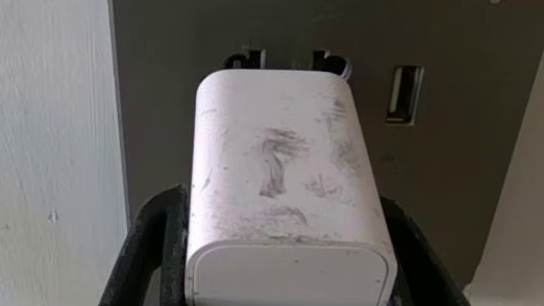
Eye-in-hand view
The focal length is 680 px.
point x=211, y=169 distance from viewpoint = 10.5 cm.
point x=205, y=151 camera range = 11.0 cm.
point x=177, y=82 distance from viewpoint = 14.7 cm.
camera-to-point x=184, y=94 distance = 14.8 cm.
point-to-point distance point x=221, y=255–point x=25, y=246 = 10.1 cm.
point x=447, y=26/point x=221, y=255 farther from lens = Point x=447, y=26.
point x=25, y=246 distance from viewpoint = 17.4 cm.
